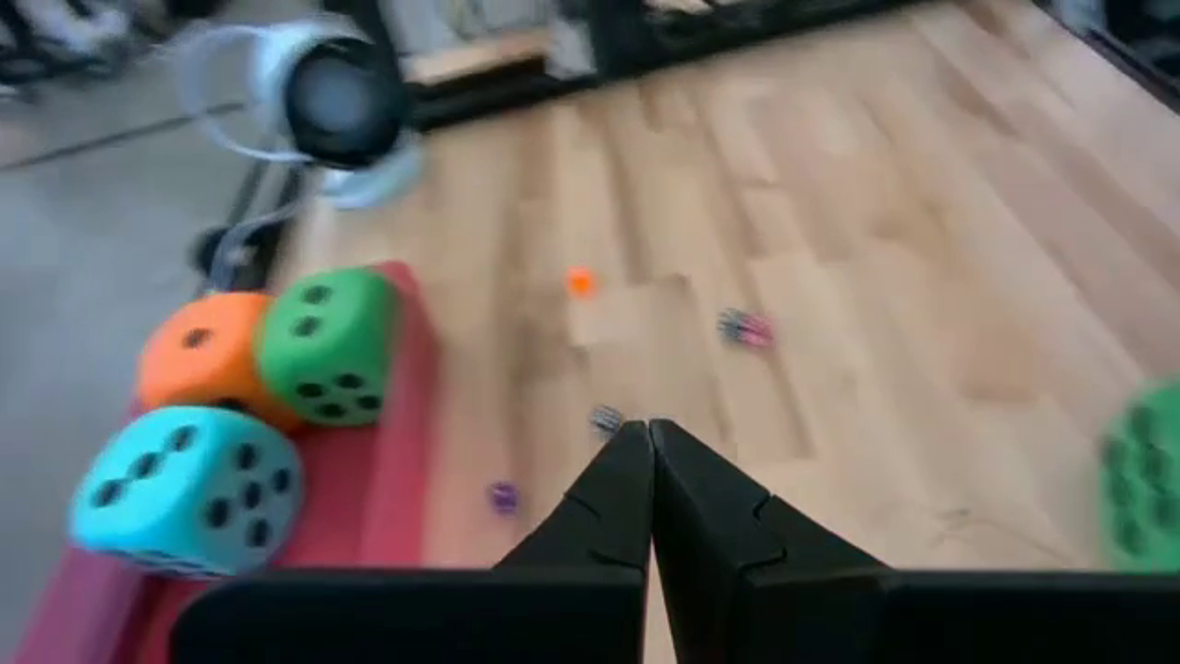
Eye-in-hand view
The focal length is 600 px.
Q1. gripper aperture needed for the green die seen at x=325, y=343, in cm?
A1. 8.8

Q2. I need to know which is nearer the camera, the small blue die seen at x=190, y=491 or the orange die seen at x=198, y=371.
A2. small blue die

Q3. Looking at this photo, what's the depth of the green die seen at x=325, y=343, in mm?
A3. 353

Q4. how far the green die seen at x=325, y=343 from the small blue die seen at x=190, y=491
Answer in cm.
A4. 10.2

